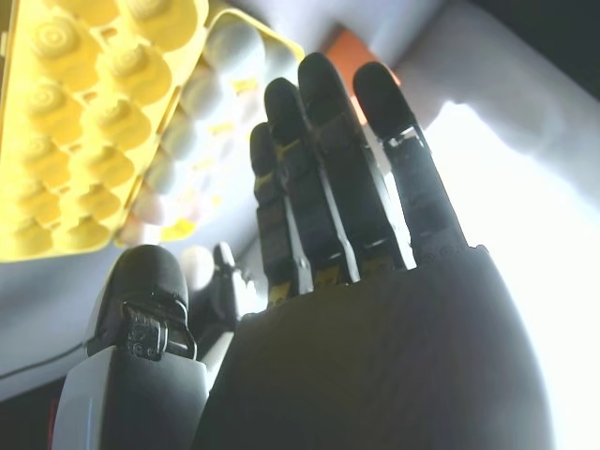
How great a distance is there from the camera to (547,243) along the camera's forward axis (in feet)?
1.65

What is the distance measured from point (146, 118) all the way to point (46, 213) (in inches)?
3.68

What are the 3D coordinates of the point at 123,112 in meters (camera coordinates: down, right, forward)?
(-0.067, -0.108, 0.169)

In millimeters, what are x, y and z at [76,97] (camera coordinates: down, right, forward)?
(-65, -116, 144)

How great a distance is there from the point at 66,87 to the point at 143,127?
0.04 metres

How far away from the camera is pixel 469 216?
1.887ft

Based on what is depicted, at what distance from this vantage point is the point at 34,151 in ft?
0.51

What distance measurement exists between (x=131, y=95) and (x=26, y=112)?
46 millimetres

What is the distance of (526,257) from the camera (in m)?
0.52

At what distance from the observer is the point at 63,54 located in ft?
0.43

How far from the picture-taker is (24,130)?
0.14 meters

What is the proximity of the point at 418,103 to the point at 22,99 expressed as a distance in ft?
1.90

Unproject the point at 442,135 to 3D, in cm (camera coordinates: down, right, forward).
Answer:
(-18.4, 23.5, 57.0)

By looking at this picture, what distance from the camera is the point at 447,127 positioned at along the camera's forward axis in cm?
56.1

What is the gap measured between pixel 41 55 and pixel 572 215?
2.049 feet

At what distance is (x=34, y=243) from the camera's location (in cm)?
19.9

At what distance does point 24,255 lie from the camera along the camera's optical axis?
0.642ft
